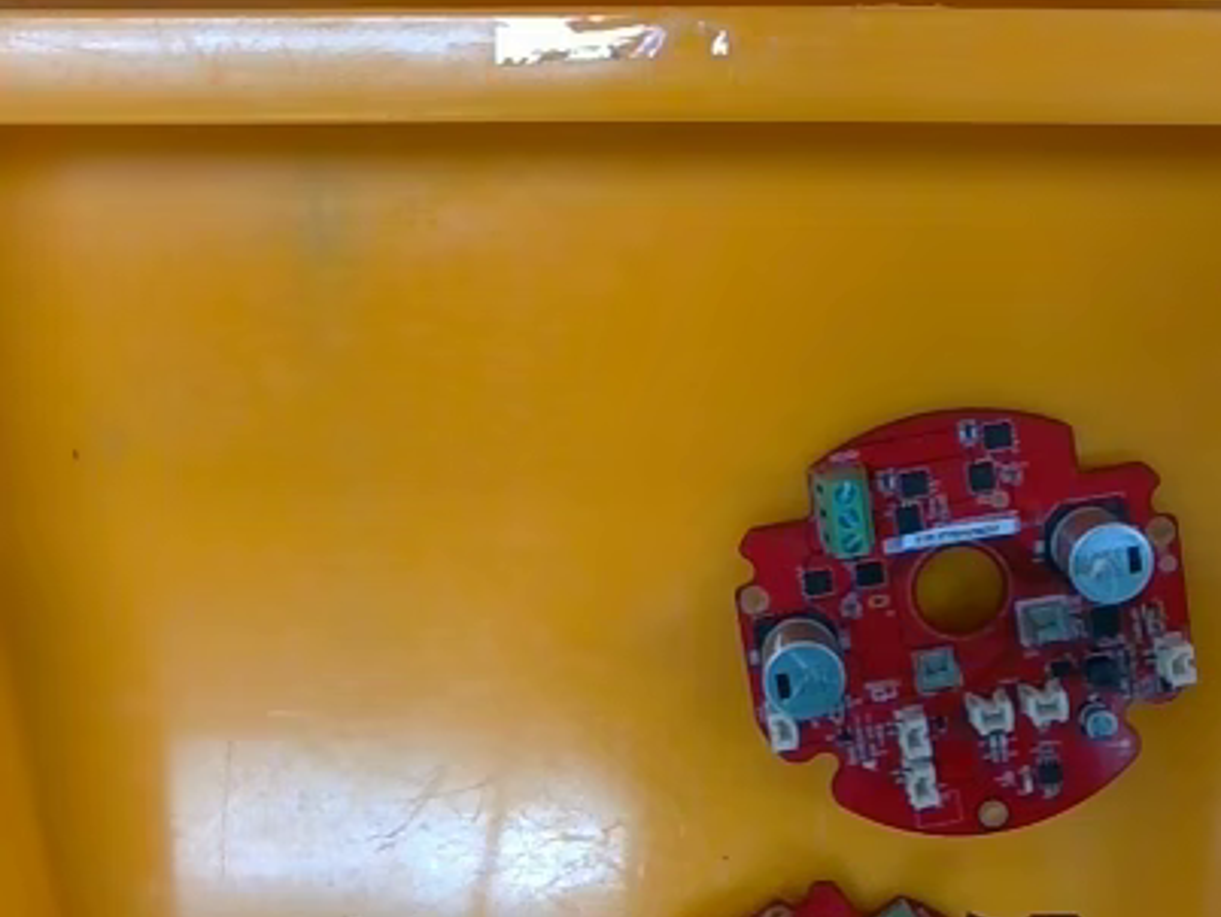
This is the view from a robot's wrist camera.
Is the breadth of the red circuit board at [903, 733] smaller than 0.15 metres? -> yes
